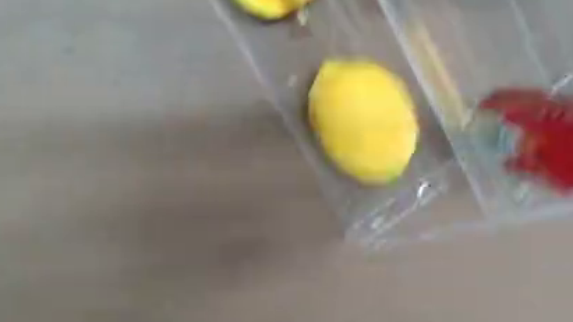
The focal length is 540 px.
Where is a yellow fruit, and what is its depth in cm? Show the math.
Pixel: (363, 120)
Edge pixels: (363, 60), (363, 181)
Size in pixels = 181 - 60 = 121 px
Actual size: about 7.8 cm
Distance from the camera = focal length * actual size / size in pixels = 540 * 7.8 / 121 = 34.8 cm
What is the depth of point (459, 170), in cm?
41.9
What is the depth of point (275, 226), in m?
0.390
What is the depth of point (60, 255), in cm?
35.6
